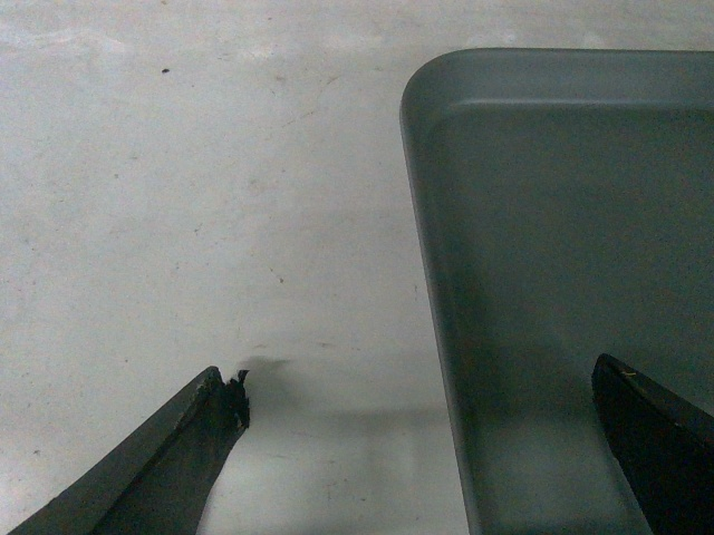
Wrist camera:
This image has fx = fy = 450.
Depth estimate for point (163,331), please.
11.2 cm
What depth does the camera see point (455,513) at?
9.4 cm
What's the distance from my viewpoint to point (405,379)?
10.9 cm
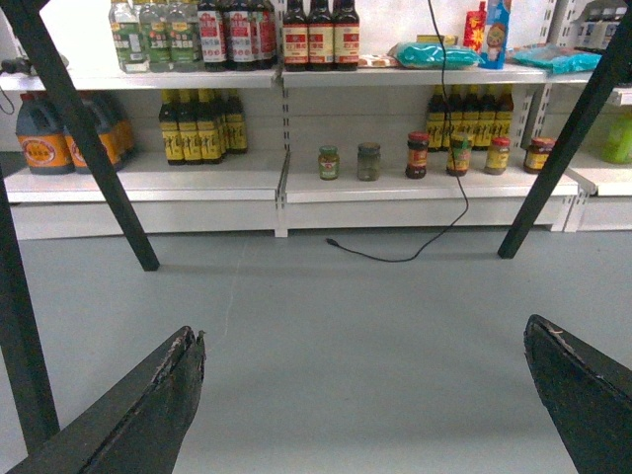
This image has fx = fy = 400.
Depth estimate for point (310,21), please.
104.5 cm
What depth does the camera see point (143,372) at?
8.0 cm
What's the distance from my viewpoint to point (535,97)?
145.1 cm
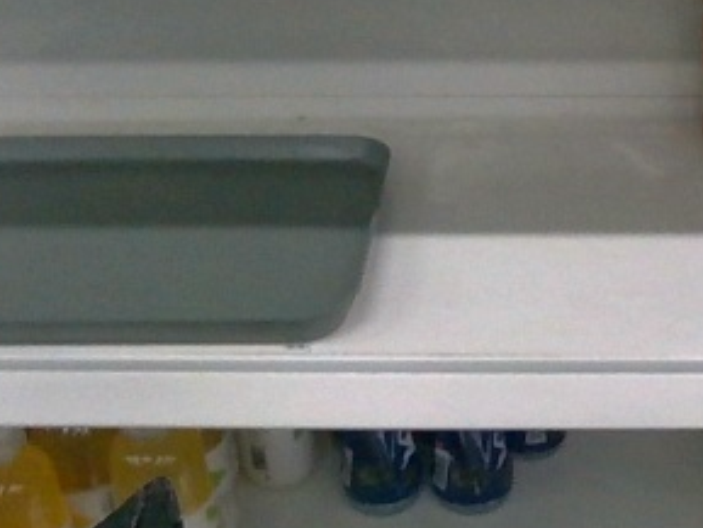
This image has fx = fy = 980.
Depth estimate for point (414,446), please.
78.1 cm
What depth does the camera see point (142,139) at?
72.3 cm
What's the distance from my viewpoint to point (215,322)?
49.1 cm
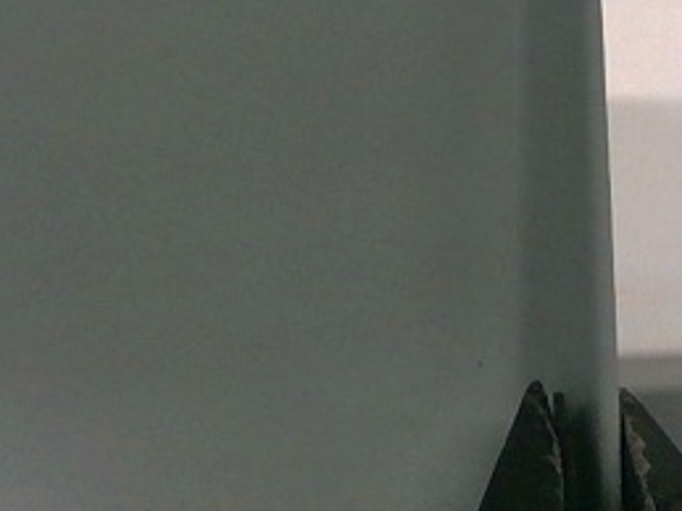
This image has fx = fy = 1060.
Depth estimate for point (441,406), please.
11.1 cm
What depth does the camera see point (196,32) at?
13.9 cm
What's the distance from my viewpoint to point (32,291)?
12.3 cm
